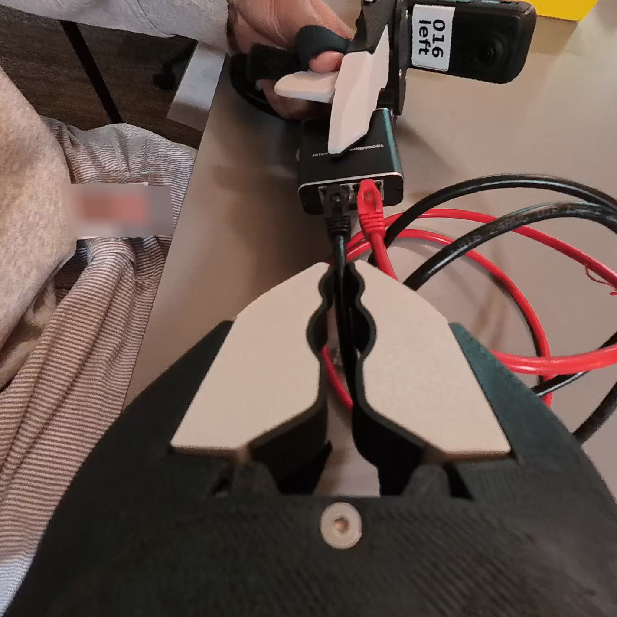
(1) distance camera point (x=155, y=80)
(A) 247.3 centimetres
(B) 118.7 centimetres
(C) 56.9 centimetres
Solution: (B) 118.7 centimetres
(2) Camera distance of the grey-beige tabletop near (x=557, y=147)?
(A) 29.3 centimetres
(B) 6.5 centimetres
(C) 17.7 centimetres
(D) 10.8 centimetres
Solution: (A) 29.3 centimetres
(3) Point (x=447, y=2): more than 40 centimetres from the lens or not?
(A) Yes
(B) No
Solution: (B) No
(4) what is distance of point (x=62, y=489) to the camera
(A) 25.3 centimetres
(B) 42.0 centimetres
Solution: (A) 25.3 centimetres
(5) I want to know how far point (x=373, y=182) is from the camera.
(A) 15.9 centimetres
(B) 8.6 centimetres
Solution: (A) 15.9 centimetres
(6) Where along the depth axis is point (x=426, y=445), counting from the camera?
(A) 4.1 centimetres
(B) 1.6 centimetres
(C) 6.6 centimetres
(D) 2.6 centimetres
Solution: (C) 6.6 centimetres
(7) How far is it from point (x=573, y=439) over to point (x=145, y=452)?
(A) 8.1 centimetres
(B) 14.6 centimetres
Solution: (A) 8.1 centimetres
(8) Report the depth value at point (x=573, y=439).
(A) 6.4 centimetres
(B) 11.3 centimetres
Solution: (A) 6.4 centimetres
